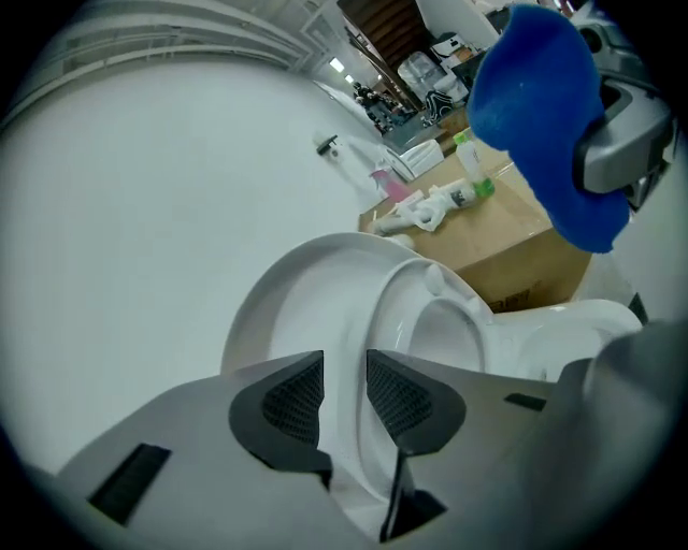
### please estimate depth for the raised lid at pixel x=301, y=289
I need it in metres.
0.193 m

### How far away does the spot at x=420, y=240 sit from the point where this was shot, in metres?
0.512 m

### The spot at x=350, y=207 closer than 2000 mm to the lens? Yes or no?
yes

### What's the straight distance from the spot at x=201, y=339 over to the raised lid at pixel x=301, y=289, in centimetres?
33.9 cm

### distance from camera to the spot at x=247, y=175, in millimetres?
542 mm

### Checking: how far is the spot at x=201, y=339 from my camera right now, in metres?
0.300 m

